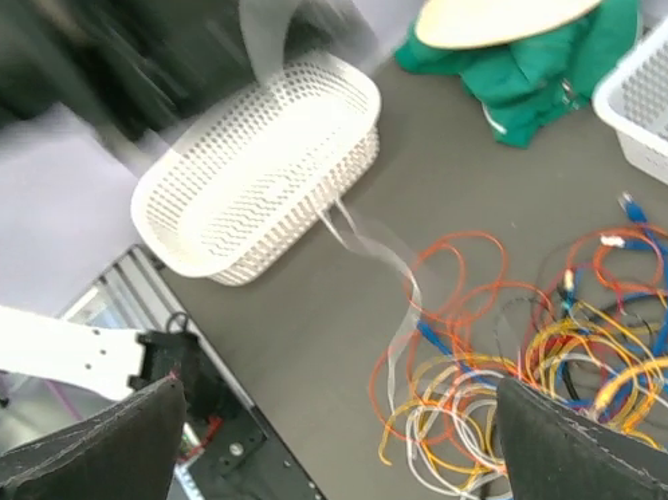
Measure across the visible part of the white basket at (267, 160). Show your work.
True span ~ 35.9 cm
Edge pixels: (163, 260), (361, 72)
Span in pixels = sqrt((361 - 163)**2 + (260 - 72)**2) = 273 px
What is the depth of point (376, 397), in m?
0.603
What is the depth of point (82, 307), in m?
0.810
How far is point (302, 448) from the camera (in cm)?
60.9
